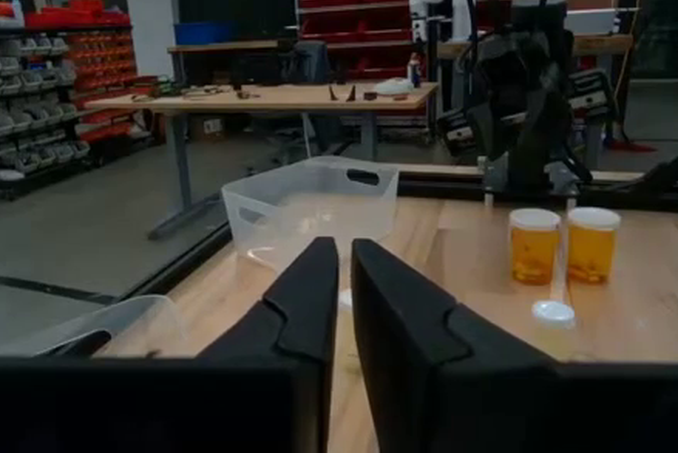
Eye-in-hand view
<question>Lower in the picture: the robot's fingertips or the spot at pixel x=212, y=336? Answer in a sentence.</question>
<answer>The spot at pixel x=212, y=336 is lower in the picture.</answer>
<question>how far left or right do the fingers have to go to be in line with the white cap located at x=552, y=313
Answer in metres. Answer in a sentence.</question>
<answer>Seen from the wrist camera, the white cap located at x=552, y=313 is offset from the fingertips by 0.211 metres right.</answer>
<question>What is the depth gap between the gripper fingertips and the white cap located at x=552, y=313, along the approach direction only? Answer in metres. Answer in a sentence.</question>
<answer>In the pointing direction, the distance still to close between the jaws and the white cap located at x=552, y=313 is 0.287 metres.</answer>
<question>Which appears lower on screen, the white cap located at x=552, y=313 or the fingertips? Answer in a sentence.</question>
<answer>In the picture, the white cap located at x=552, y=313 appears lower than the fingertips.</answer>
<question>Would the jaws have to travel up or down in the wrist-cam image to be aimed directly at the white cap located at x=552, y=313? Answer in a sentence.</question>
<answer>Pointing the TCP at the white cap located at x=552, y=313 means moving it in the image down.</answer>
